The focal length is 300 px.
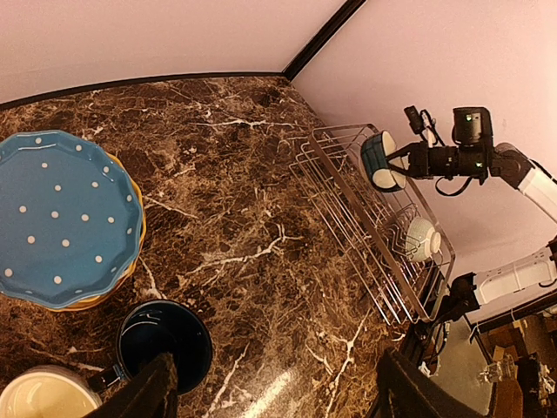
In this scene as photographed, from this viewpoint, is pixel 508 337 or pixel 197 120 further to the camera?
pixel 508 337

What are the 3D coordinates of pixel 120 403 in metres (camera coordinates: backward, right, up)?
(-0.059, -0.039, -0.049)

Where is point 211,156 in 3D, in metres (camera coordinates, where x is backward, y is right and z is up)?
(-0.490, -0.099, 0.090)

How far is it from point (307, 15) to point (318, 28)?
3.93 inches

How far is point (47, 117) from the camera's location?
0.335 meters

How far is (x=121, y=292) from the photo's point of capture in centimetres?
30.3

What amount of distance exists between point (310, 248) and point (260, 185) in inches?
5.51

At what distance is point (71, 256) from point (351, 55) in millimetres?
817

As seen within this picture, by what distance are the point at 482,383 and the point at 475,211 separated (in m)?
0.563

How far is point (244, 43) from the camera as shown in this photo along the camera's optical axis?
0.609m

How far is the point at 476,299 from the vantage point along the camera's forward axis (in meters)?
0.524

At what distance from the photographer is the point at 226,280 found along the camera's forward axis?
1.293ft

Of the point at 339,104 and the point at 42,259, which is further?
the point at 339,104

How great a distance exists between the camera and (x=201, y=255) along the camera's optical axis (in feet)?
1.279

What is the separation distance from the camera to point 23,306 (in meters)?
0.226

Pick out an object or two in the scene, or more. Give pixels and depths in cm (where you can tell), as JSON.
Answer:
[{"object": "yellow plate", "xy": [130, 269], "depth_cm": 27.4}, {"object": "blue dotted plate", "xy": [62, 219], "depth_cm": 24.6}, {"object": "dark blue cup", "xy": [165, 339], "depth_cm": 29.2}, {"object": "rack", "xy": [374, 226]}]

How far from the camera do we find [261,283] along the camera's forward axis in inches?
16.70

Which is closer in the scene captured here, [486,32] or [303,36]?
[486,32]
